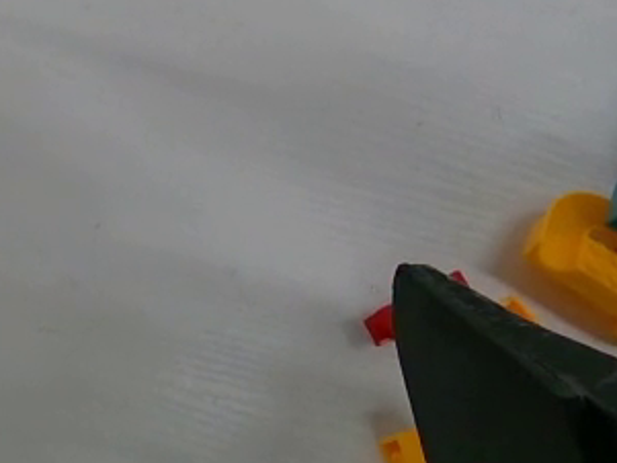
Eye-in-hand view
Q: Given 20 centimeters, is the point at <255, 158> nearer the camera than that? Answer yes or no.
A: No
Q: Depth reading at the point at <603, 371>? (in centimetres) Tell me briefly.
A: The point at <603, 371> sits about 9.7 centimeters away.
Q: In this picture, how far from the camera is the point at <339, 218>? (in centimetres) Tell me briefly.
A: The point at <339, 218> sits about 28.0 centimeters away.
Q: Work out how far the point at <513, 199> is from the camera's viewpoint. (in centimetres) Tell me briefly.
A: 30.4 centimeters from the camera.
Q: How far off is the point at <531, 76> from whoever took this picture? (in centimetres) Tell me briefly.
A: It's about 32.8 centimeters away.
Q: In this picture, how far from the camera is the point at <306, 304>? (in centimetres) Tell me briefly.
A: That's 26.5 centimeters.
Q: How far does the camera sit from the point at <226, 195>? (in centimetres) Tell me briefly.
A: Close to 27.1 centimeters.
